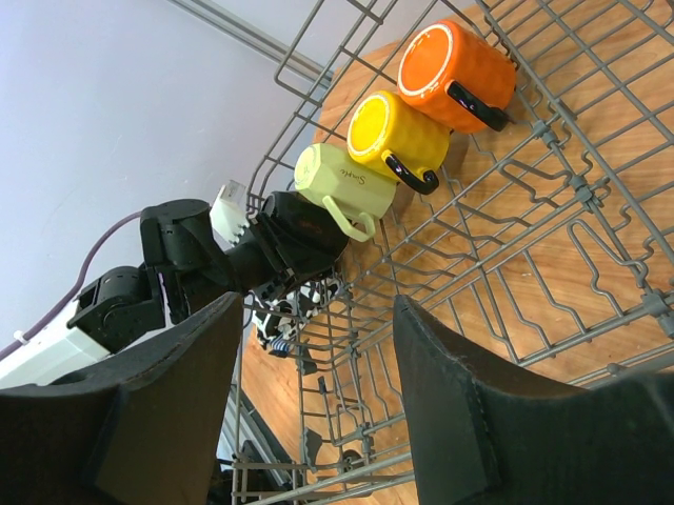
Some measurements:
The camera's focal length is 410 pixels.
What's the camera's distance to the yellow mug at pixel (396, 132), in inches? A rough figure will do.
Approximately 17 in
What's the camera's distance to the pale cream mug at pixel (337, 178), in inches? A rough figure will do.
Approximately 19 in
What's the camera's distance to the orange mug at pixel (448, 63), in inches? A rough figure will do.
Approximately 15 in
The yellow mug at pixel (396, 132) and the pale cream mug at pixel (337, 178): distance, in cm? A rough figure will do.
Approximately 9 cm
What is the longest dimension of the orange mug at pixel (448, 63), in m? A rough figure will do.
Approximately 0.12 m
